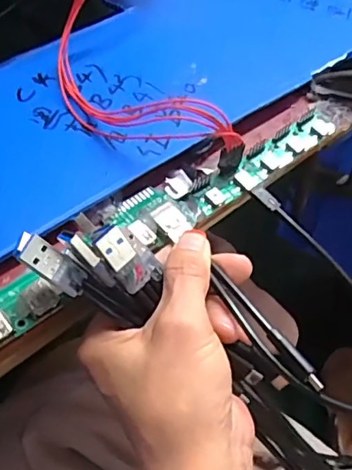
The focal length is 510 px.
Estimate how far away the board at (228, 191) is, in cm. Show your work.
Edge pixels: (134, 234), (333, 120)
Actual span ≈ 12.1 cm
Span in the image = sqrt((333 - 134)^2 + (234 - 120)^2) = 229 px
Depth = focal length * actual span / span in the image = 510 * 12.1 / 229 = 26.9 cm
